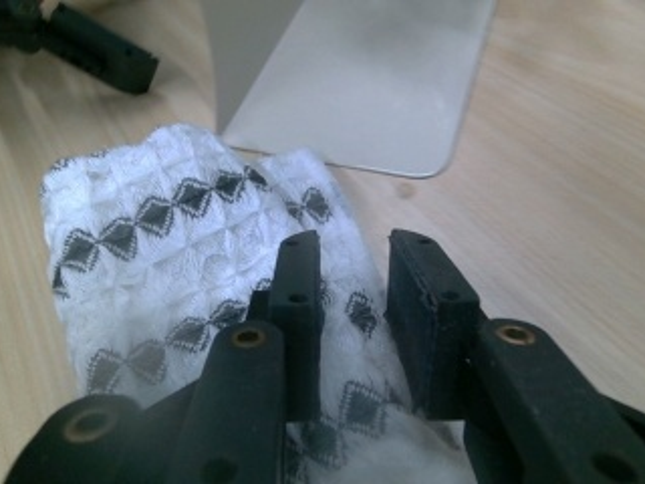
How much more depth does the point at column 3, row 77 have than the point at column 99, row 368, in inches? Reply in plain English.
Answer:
Just about 5.1 inches.
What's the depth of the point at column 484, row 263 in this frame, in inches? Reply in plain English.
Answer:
Approximately 4.9 inches.
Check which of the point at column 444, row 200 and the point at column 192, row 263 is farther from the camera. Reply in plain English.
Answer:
The point at column 444, row 200 is further.
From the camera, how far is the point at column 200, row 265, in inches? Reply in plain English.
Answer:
Estimated at 4.2 inches.
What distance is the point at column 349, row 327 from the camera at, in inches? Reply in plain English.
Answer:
Its depth is about 3.7 inches.
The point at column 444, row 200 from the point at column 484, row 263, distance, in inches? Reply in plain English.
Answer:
approx 1.0 inches
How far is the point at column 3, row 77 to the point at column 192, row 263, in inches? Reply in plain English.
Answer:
It comes to 8.0 inches.
